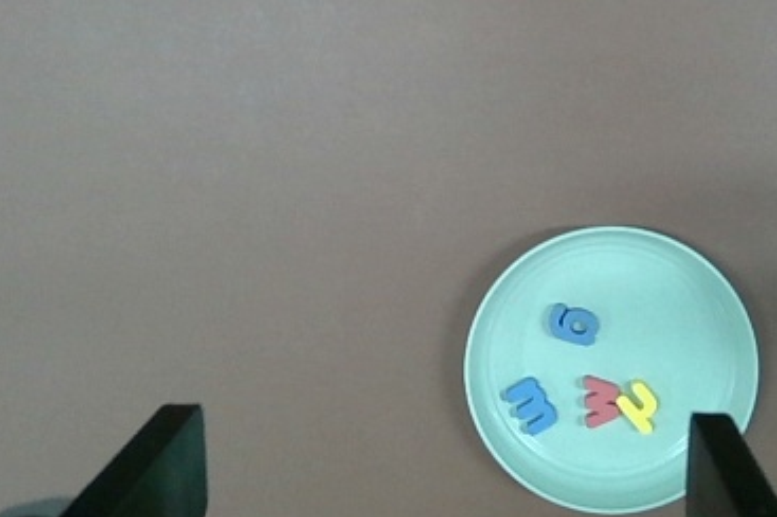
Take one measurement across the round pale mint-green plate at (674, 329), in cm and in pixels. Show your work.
Physical size ≈ 19.9 cm
Opposite edges: (508, 473), (707, 261)
Apparent size = sqrt((707 - 508)^2 + (473 - 261)^2) = 291 px
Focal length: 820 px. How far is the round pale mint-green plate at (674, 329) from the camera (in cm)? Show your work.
Depth = focal length * physical size / apparent size = 820 * 19.9 / 291 = 56.1 cm
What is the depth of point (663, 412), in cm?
57.8
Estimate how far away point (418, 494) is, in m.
0.589
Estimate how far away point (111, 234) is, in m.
0.584
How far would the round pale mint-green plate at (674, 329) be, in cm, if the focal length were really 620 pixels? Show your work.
Depth = focal length * physical size / apparent size = 620 * 19.9 / 291 = 42.4 cm
